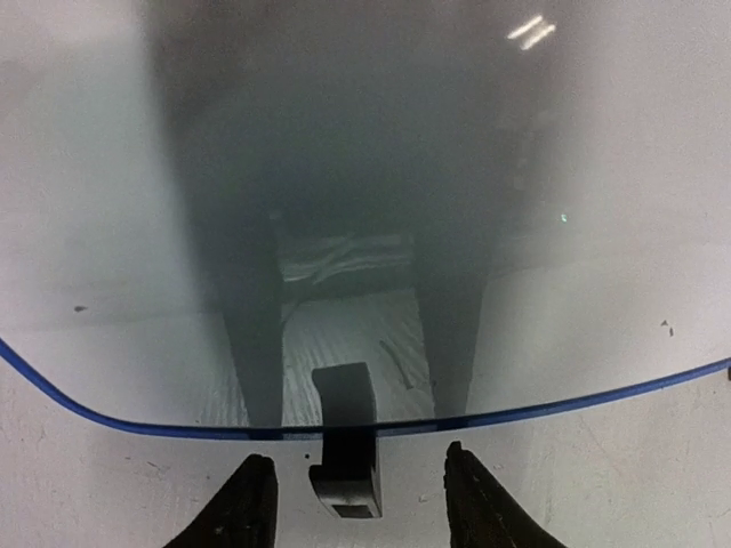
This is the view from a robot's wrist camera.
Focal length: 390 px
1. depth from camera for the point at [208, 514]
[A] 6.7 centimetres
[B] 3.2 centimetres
A
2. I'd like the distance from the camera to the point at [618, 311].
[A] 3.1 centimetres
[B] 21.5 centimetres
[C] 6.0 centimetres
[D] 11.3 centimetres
D
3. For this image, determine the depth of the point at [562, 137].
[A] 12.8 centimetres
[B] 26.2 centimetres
A
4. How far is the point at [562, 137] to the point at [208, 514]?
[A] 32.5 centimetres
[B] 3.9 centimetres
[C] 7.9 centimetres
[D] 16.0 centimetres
D
